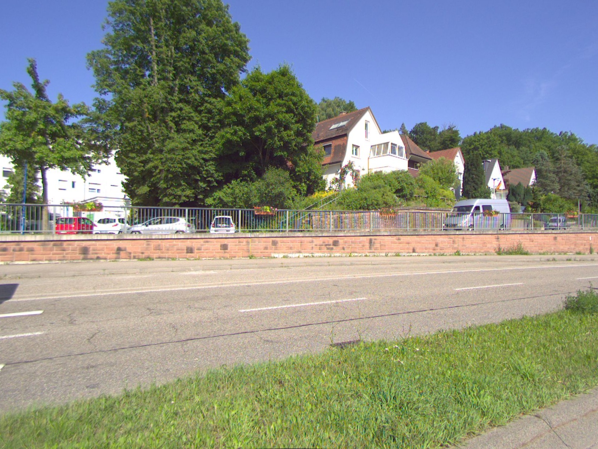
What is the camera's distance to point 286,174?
2536cm

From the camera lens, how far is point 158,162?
28.0 metres

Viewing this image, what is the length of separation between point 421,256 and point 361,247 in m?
2.94

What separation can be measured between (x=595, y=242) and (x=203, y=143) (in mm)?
29208

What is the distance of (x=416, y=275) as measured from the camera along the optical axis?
38.4ft

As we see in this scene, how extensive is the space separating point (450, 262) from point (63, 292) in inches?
546

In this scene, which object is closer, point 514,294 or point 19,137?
point 514,294

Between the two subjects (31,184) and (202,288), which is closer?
(202,288)

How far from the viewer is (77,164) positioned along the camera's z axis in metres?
15.2

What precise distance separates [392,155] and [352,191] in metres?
12.4

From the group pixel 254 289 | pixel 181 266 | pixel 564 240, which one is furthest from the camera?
pixel 564 240

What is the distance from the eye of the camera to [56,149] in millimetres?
13512

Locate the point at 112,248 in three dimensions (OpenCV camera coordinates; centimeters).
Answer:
(-695, 85, 1363)

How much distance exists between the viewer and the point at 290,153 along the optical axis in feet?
99.9

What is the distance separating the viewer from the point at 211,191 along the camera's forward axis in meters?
30.0

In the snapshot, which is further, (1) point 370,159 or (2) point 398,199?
(1) point 370,159

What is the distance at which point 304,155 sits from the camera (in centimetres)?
3249

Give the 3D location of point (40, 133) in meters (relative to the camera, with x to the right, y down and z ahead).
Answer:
(-9.73, -3.28, 13.79)

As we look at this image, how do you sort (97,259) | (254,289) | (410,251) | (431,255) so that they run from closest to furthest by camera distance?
(254,289) < (97,259) < (431,255) < (410,251)

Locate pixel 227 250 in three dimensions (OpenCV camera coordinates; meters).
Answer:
(-3.10, 1.06, 15.82)

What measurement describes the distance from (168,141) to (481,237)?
22136 mm

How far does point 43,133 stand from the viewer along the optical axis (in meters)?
14.8

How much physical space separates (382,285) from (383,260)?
630cm
